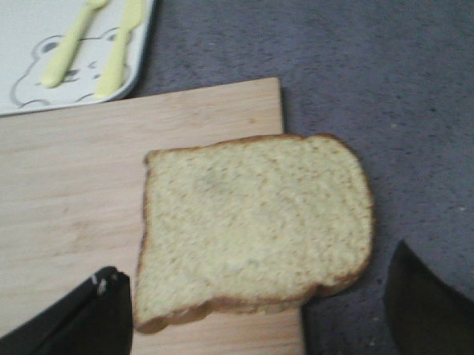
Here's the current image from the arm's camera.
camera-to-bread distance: 9.4 inches
